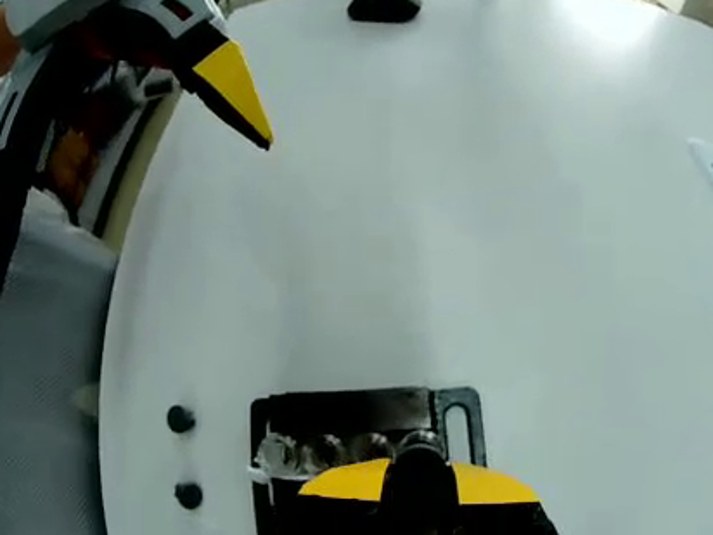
[request] Now find how far the surface at (194, 149) is from the surface at (580, 134).
A. 84 millimeters
B. 177 millimeters
C. 372 millimeters
D. 40 millimeters
[reply] C
[request] Can you tell how far the surface at (346, 54) is from the camera?
A. 604 millimeters
B. 142 millimeters
C. 373 millimeters
D. 230 millimeters
[reply] C
[request] please estimate depth for the surface at (462, 335)
A. 214 millimeters
B. 110 millimeters
[reply] A
[request] camera to the surface at (296, 321) distance pls
A. 123 millimeters
B. 236 millimeters
C. 64 millimeters
[reply] B
[request] How much further from the lens than the surface at (580, 134) is the surface at (194, 149)?
A. 459 millimeters
B. 128 millimeters
C. 242 millimeters
D. 68 millimeters
[reply] D
[request] Between the surface at (684, 411) and the surface at (630, 182), which is at greater depth?
A. the surface at (684, 411)
B. the surface at (630, 182)
[reply] B
[request] How much distance lies between the surface at (296, 321) and the surface at (462, 335), point to point?
A. 106 millimeters
B. 57 millimeters
[reply] A
